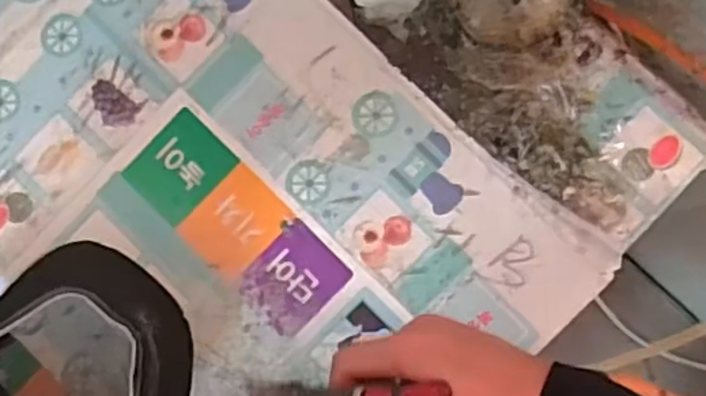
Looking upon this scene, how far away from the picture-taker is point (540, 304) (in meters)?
0.65

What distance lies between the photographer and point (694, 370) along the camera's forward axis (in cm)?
139.3

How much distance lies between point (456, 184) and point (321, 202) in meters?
0.12

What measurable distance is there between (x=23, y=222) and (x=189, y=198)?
158 millimetres

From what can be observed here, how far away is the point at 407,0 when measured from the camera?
0.67 metres

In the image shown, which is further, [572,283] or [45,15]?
[45,15]

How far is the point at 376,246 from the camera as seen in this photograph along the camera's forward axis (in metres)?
0.67

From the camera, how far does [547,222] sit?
0.65 metres

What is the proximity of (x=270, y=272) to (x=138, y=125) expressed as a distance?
0.598 feet

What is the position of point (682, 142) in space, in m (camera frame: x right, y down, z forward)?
(0.282, -0.047, 0.651)

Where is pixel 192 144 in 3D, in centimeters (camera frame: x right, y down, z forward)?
(-14.5, -4.7, 69.1)

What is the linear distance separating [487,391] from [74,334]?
0.43 meters

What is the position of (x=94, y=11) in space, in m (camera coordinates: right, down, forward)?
(-0.240, -0.172, 0.711)

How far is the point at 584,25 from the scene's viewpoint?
0.66 meters

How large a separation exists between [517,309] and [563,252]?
0.06 m

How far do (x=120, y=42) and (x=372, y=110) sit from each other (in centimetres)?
24.1

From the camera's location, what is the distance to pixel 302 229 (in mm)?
675

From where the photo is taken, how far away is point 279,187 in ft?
2.23

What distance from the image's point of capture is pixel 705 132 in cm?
65.1
